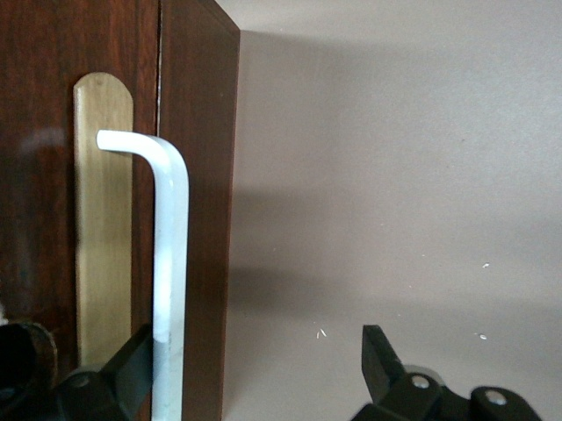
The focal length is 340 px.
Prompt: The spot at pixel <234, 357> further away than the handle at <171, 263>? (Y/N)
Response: Y.

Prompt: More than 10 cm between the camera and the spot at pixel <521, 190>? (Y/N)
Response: Y.

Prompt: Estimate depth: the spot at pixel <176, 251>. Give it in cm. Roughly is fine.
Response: 13 cm.

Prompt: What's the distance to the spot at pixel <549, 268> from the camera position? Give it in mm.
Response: 233 mm.

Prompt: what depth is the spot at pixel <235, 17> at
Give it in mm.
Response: 264 mm.

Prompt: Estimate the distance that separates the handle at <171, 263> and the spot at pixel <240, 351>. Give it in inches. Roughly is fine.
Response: 8 in.

